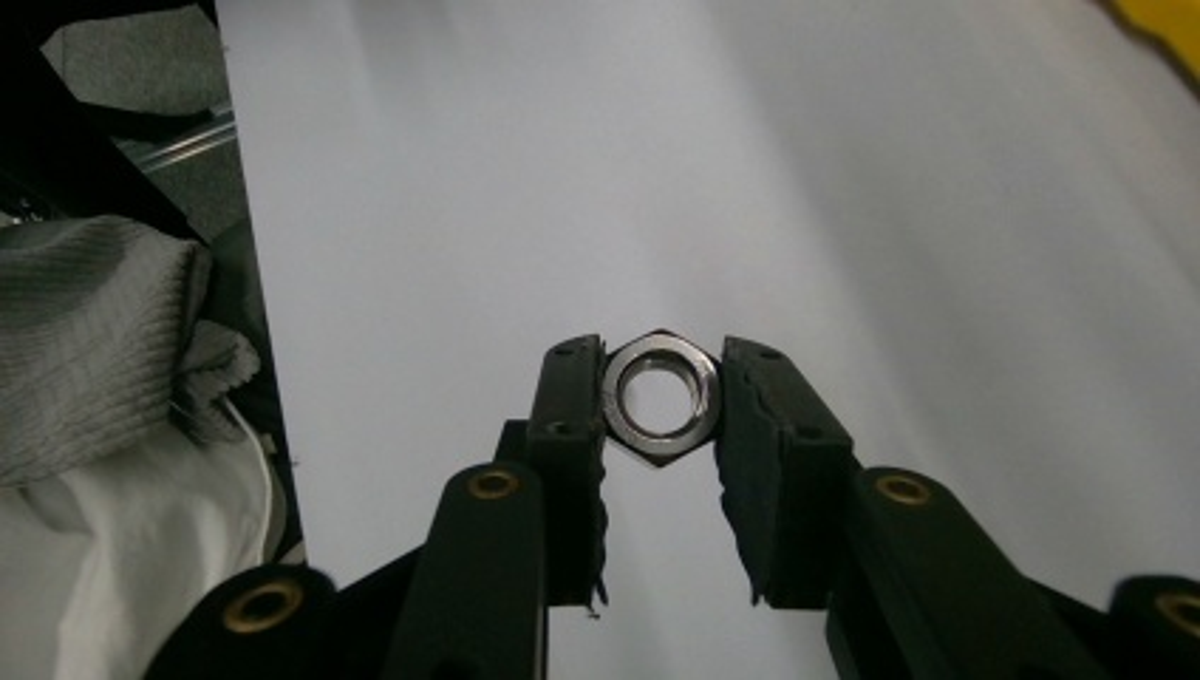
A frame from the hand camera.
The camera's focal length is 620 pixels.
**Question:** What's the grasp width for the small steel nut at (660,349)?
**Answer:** Just about 2.1 cm.

